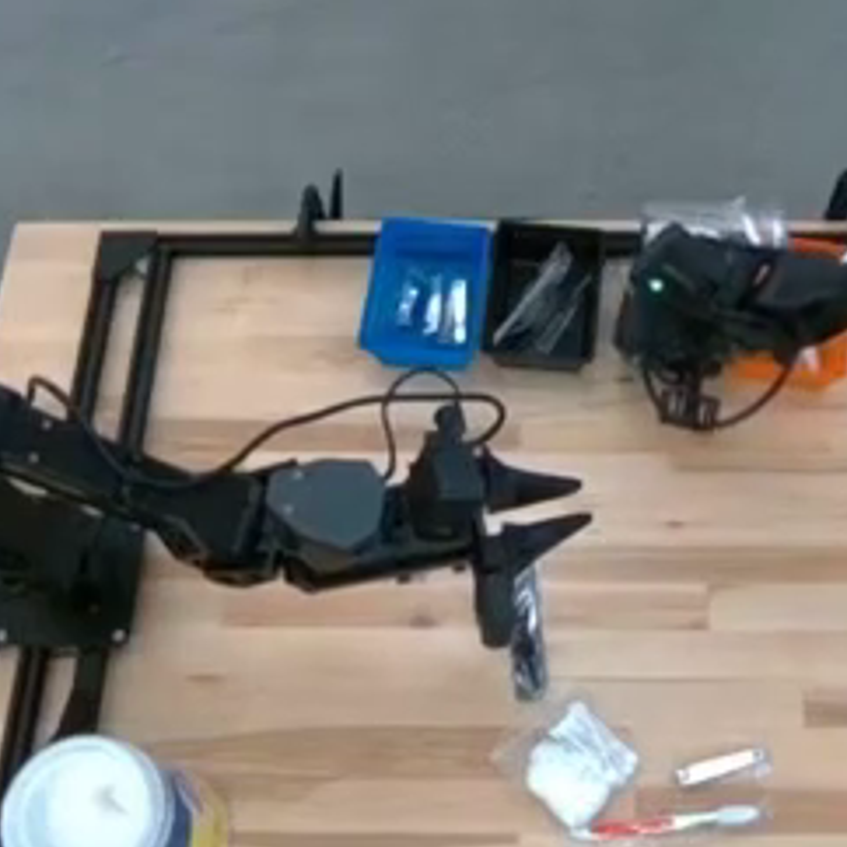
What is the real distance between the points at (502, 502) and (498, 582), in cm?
9.8
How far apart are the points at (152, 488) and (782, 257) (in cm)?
50.5
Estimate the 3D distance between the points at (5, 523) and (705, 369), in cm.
61.0
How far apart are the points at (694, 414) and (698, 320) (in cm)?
9.9
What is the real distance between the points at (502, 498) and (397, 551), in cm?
9.9
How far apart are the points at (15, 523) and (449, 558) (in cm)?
34.4
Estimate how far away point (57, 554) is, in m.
0.89
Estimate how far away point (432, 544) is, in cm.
76.8
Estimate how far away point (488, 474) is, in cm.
82.1
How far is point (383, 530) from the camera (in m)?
0.78
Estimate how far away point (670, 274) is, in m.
0.92
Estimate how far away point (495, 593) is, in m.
0.75
